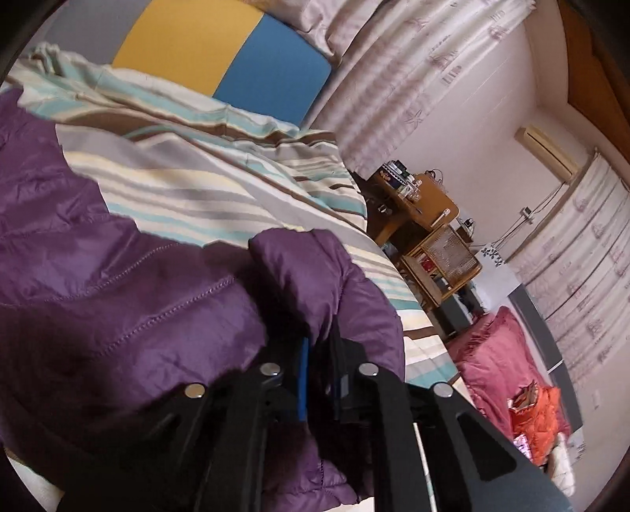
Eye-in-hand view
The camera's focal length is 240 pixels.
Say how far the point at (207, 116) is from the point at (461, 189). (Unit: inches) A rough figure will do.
97
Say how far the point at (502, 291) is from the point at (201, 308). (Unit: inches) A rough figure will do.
109
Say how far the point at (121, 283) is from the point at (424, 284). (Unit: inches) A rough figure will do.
57
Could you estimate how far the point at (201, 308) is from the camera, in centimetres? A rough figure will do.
10
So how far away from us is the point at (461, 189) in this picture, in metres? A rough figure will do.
2.16
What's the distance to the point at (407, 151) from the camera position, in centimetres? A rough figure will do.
163
